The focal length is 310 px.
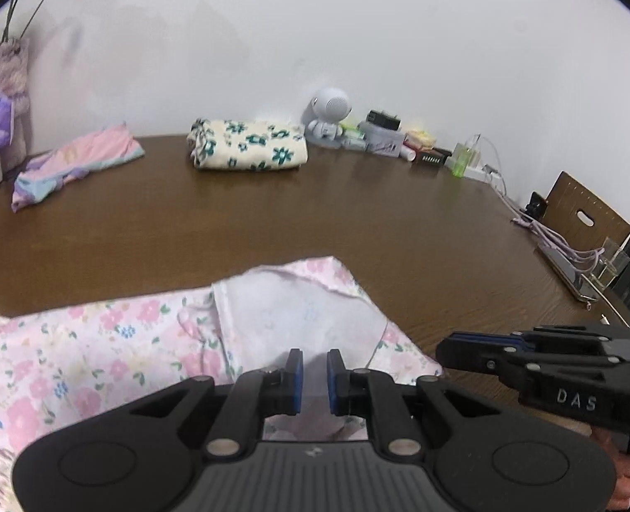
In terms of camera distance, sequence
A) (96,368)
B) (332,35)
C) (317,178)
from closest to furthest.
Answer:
(96,368) < (317,178) < (332,35)

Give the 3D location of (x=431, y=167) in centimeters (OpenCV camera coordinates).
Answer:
(30.9, -24.0, 75.9)

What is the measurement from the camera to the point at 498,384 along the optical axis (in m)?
0.212

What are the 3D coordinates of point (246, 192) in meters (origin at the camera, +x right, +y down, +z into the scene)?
(-0.086, -0.080, 0.377)

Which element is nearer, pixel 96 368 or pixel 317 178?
pixel 96 368

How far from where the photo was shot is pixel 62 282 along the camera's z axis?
191mm

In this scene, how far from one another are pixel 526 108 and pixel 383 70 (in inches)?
29.45

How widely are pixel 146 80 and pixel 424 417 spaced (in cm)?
65.1

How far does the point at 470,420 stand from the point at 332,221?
316mm

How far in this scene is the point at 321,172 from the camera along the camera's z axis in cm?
50.1

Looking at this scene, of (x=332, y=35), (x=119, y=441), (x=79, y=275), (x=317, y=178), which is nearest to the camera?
(x=119, y=441)

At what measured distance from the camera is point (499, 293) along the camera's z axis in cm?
32.9

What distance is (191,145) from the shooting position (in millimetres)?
462

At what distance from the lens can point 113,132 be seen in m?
0.404

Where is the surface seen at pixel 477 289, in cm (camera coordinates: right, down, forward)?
(19.1, 3.6, 32.4)

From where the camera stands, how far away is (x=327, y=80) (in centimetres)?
62.5

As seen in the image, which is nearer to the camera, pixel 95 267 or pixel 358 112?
pixel 95 267

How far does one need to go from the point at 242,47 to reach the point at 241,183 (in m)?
0.346

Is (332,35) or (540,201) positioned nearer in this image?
(332,35)

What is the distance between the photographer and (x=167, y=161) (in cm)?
42.0

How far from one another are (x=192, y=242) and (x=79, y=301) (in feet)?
0.393

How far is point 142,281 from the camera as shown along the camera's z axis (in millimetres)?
218

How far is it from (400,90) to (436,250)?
55.1 cm
